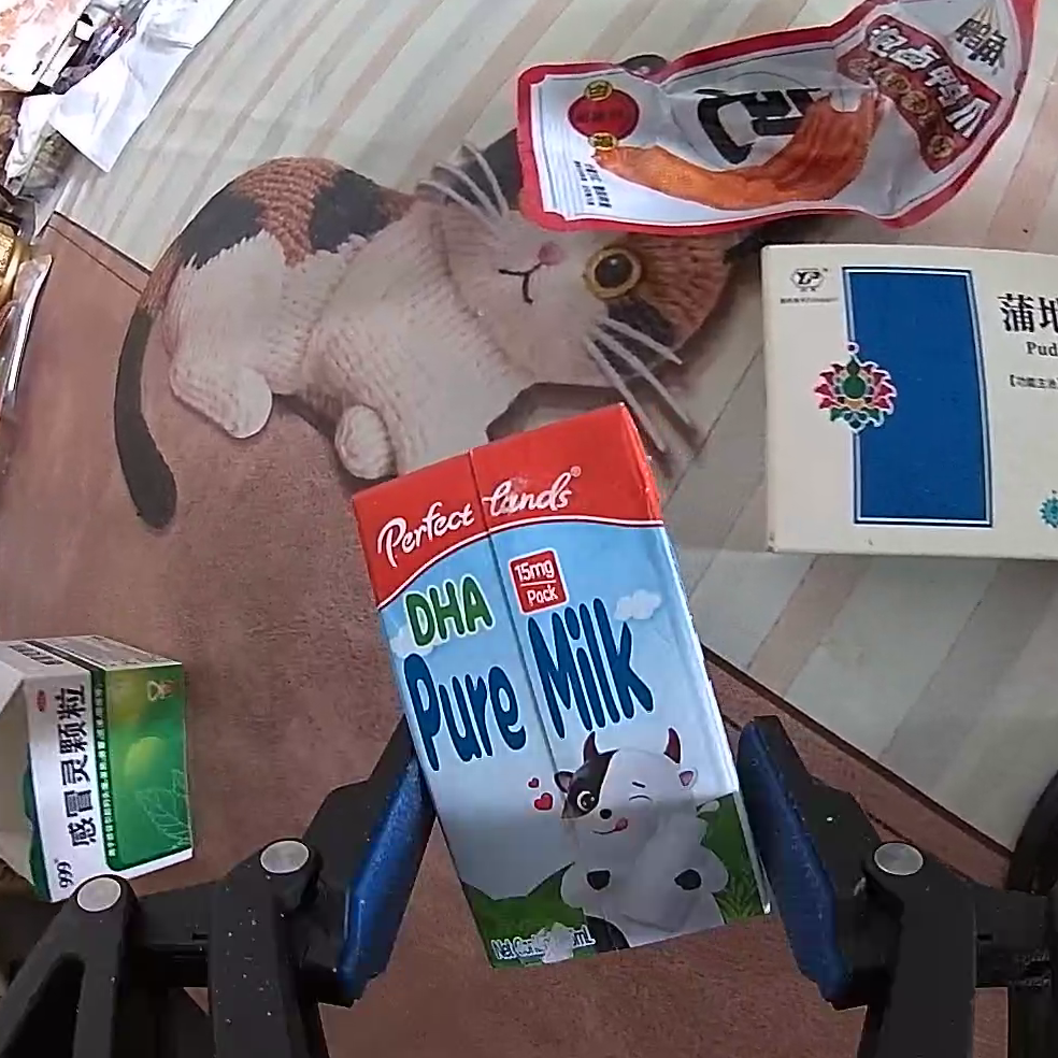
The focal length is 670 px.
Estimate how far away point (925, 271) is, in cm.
12.5
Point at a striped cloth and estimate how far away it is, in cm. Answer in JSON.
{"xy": [323, 62], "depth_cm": 21.5}
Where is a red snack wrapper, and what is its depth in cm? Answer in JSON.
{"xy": [877, 112], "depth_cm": 13.4}
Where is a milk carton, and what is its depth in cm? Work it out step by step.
Pixel: (555, 694)
Edges: (414, 737), (701, 655)
Span in the image = √((701 - 414)² + (737 - 655)²) = 298 px
Real span ≈ 4.0 cm
Depth = focal length · real span / span in the image = 670 · 4.0 / 298 = 9.0 cm
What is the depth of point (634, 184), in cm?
15.3
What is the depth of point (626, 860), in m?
0.080
